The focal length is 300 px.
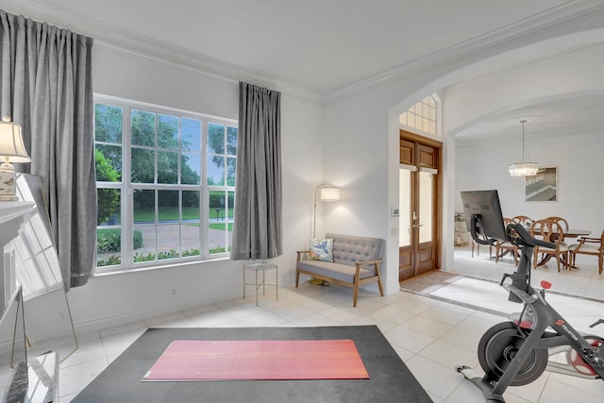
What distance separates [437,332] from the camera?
3.11 meters

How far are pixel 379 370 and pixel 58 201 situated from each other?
326cm

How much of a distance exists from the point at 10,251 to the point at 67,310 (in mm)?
1935

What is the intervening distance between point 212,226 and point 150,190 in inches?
36.2

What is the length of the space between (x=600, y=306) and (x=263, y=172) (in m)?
4.79

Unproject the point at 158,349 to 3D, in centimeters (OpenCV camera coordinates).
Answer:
(-133, 137, 272)

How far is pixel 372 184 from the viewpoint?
4465 millimetres

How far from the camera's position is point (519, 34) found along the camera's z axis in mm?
3057

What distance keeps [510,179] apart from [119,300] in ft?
29.9

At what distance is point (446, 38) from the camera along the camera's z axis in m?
3.27

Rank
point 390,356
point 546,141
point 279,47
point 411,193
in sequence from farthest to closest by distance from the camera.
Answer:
point 546,141
point 411,193
point 279,47
point 390,356

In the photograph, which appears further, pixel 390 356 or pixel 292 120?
pixel 292 120

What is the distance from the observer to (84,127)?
9.66ft

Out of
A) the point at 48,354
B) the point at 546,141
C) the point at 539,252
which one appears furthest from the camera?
the point at 546,141

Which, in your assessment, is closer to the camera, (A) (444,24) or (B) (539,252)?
(A) (444,24)

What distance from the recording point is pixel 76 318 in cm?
301

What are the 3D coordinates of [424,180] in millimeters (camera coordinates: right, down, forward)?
(2256, -383, 5449)

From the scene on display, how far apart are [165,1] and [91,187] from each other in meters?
1.93

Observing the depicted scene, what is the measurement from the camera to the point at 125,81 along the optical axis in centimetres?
325

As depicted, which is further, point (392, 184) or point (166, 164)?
point (392, 184)

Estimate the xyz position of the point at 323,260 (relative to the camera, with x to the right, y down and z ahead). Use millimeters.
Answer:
(332, 931, 4621)

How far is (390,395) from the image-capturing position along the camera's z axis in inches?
82.8

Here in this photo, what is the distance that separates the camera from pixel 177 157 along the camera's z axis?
3.77m
